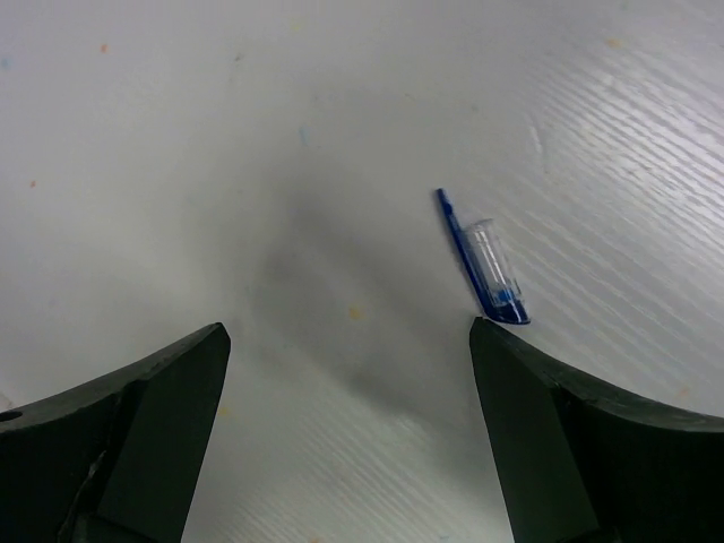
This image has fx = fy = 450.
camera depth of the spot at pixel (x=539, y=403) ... 0.09 m
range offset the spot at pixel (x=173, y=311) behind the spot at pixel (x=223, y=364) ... 0.03 m
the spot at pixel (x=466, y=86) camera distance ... 0.14 m
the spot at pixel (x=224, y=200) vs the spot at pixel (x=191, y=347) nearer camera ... The spot at pixel (x=191, y=347)
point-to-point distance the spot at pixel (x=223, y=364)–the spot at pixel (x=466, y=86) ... 0.12 m
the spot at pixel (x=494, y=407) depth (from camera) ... 0.13 m
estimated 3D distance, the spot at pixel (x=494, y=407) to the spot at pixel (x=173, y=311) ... 0.13 m
